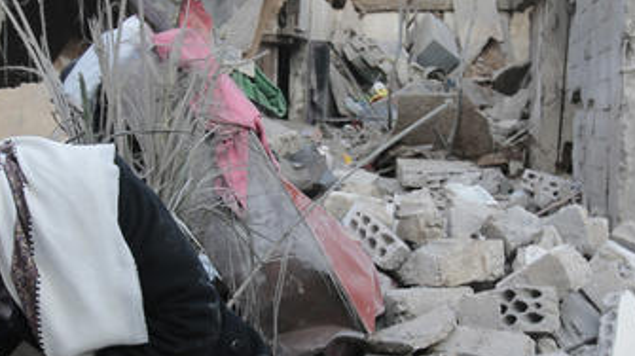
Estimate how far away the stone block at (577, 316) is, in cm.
459.0
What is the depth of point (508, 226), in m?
5.512
